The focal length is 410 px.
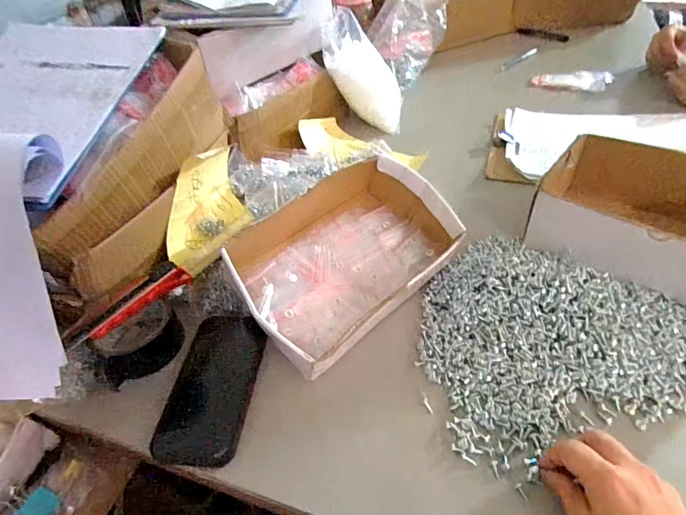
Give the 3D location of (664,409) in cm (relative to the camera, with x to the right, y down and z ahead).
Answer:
(29.0, 13.7, 37.7)

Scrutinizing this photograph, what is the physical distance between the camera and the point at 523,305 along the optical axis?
438mm

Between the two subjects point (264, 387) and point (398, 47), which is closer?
point (264, 387)

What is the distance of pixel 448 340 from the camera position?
1.454ft

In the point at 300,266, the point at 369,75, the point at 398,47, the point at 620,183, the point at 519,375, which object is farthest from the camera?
the point at 398,47

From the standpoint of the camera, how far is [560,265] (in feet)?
1.526

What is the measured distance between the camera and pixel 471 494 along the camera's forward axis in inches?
13.57

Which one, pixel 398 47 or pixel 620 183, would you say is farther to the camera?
pixel 398 47

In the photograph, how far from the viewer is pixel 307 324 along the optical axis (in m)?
0.443

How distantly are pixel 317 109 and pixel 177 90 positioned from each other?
12.72 inches

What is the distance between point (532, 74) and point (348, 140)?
49.1 cm

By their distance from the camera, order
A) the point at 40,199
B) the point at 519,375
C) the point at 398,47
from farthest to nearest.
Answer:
the point at 398,47
the point at 519,375
the point at 40,199

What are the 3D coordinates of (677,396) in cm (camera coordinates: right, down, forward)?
(30.7, 12.7, 38.4)

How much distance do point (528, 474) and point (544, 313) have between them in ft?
0.517

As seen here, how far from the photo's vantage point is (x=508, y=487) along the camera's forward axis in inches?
13.52

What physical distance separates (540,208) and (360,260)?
0.234m

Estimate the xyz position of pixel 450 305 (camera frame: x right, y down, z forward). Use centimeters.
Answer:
(12.1, 5.4, 46.7)

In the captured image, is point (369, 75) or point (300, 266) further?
point (369, 75)

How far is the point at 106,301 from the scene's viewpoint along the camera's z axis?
465 millimetres

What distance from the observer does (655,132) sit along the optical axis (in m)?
0.694

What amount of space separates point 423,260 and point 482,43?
2.950ft

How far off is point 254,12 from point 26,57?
12.75 inches

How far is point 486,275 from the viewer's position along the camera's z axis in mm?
470
